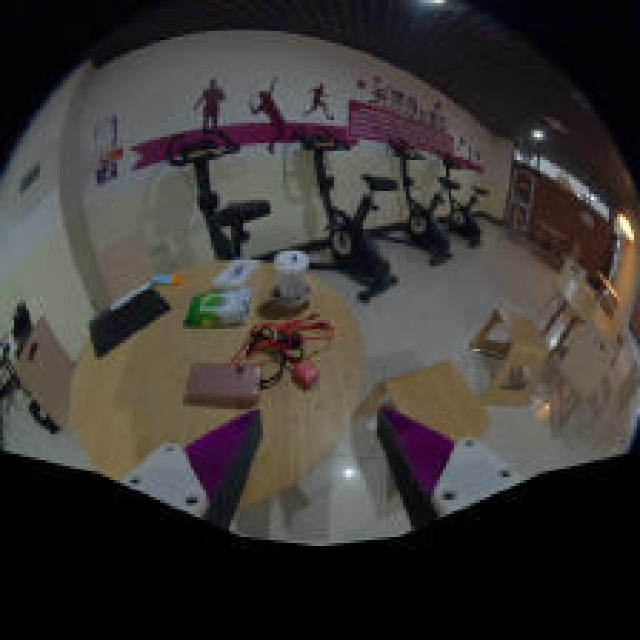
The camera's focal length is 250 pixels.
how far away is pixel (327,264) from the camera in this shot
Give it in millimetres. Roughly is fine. 2555 millimeters
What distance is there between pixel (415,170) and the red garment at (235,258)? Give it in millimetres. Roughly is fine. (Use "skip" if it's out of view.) skip
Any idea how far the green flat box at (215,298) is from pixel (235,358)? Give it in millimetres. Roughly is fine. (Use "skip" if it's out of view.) 221 millimeters
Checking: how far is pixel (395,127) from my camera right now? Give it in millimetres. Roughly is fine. 2470 millimeters
